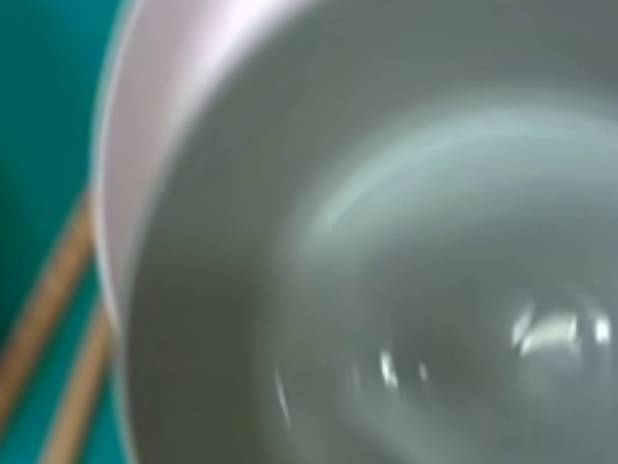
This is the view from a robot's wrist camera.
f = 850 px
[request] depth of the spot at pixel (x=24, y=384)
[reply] 0.174m, roughly.
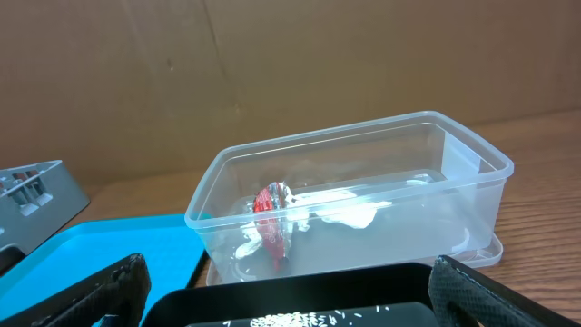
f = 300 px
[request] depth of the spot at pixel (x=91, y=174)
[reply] 0.706m, roughly.
